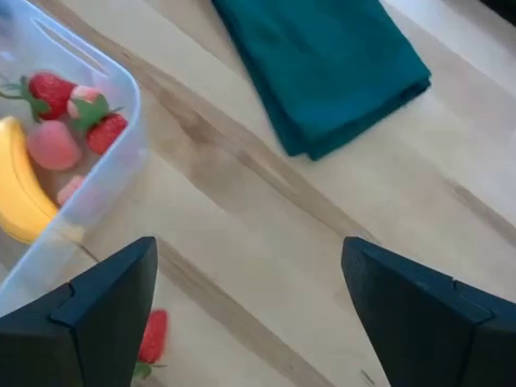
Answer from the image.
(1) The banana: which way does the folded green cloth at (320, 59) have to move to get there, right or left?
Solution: Left.
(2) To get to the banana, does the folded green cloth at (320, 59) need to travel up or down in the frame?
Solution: Down.
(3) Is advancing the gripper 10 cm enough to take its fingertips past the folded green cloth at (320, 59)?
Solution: Nope.
